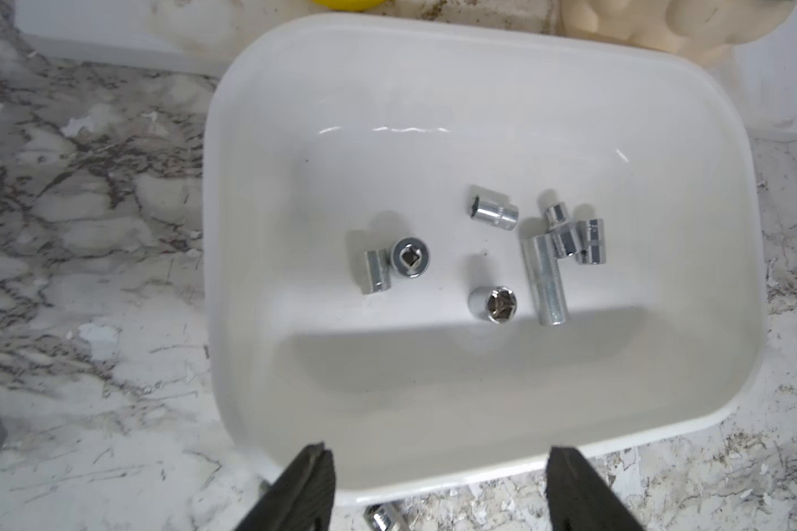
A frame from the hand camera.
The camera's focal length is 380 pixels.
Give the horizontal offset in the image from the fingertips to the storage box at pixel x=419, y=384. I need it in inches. 0.4 left
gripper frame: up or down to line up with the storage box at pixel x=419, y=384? down
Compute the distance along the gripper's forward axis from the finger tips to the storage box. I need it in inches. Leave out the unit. 3.4
